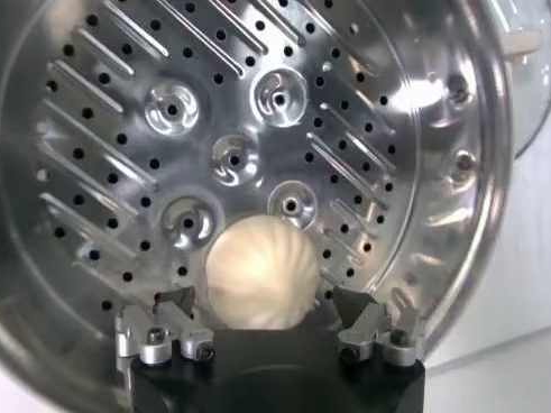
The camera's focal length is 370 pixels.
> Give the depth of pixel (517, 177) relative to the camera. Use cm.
50.8cm
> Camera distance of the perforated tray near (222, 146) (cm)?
23.9cm
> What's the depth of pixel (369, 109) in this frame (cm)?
27.0cm
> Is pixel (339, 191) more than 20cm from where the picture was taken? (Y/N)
Y
